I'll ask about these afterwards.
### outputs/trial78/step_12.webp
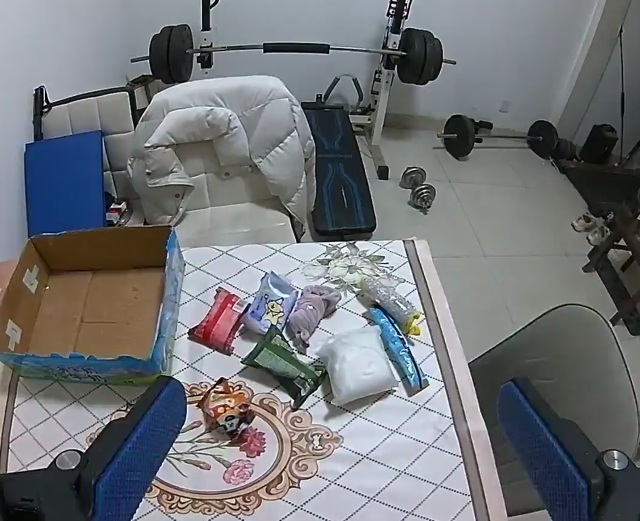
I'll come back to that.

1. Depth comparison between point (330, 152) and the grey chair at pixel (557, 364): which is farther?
Point (330, 152), it's more distant.
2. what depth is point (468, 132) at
Somewhere near 6.9 feet.
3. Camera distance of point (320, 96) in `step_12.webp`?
Roughly 7.2 feet from the viewpoint.
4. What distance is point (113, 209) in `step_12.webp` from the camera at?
3.7 feet.
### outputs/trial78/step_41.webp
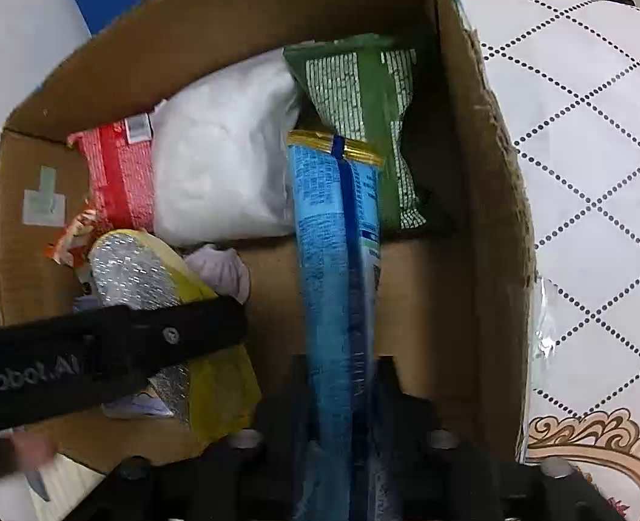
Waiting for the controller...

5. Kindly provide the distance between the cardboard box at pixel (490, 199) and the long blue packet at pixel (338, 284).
Just about 0.2 feet.
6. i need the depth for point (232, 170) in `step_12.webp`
3.7 feet, roughly.
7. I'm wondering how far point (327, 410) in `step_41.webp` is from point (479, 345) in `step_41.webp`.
Close to 0.4 feet.
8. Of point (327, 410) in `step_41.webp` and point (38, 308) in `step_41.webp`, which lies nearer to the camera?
Point (327, 410) in `step_41.webp` is the nearer one.
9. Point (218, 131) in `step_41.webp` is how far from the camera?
0.6 feet or so.
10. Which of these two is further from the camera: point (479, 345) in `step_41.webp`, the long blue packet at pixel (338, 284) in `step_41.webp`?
The farther one is point (479, 345) in `step_41.webp`.
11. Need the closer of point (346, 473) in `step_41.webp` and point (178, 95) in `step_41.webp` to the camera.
That's point (346, 473) in `step_41.webp`.
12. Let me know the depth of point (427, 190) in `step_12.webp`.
6.1 feet, roughly.
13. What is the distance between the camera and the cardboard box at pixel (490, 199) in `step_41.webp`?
Roughly 0.4 feet.
